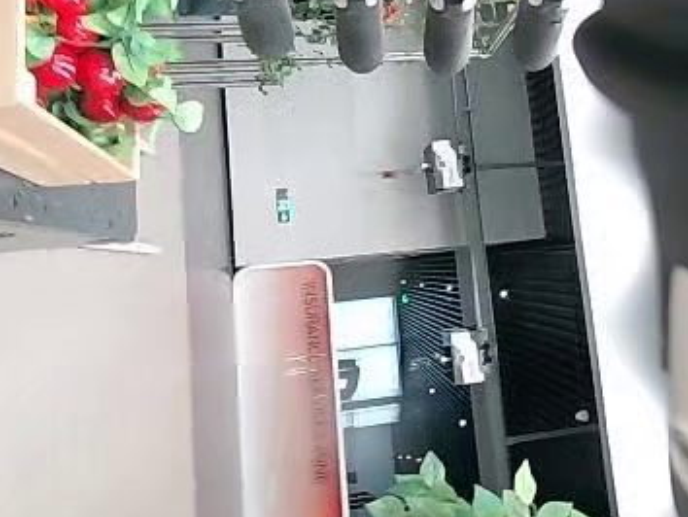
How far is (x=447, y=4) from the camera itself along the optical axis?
17.7 centimetres

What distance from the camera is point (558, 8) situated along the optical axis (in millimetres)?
159

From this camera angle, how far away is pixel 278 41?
0.189 metres

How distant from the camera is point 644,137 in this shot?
80mm

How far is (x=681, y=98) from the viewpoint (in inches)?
2.78

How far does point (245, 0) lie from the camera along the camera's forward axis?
6.35 inches

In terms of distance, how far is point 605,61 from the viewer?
0.256 feet
